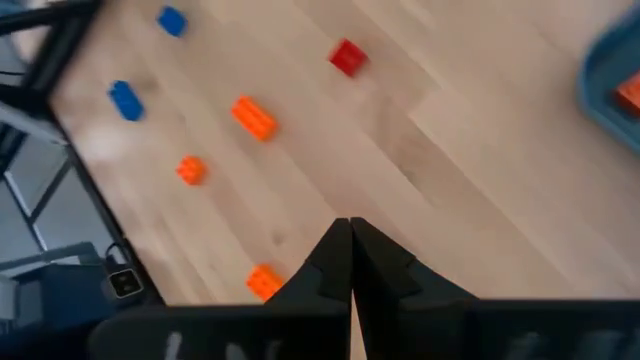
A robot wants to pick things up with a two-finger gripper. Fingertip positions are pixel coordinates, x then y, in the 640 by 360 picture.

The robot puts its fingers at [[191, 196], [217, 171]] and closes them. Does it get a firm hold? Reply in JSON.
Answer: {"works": false, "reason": "slips"}

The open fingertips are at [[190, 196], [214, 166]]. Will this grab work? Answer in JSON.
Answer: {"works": false, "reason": "slips"}

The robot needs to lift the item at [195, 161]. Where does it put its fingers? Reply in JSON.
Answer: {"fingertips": [[185, 185], [203, 153]]}

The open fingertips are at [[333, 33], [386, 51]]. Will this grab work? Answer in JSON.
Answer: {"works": false, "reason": "slips"}

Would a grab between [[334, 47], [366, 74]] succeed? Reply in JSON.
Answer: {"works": true}

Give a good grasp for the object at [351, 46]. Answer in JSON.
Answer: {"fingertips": [[338, 76], [362, 44]]}

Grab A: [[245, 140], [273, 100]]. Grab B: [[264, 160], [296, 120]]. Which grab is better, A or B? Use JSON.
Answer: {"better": "A", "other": "misses"}

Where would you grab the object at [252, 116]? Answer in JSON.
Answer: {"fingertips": [[245, 133], [268, 103]]}

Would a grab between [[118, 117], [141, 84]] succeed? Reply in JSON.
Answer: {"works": true}

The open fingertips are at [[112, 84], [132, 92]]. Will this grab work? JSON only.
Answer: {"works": false, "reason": "finger_hits_object"}

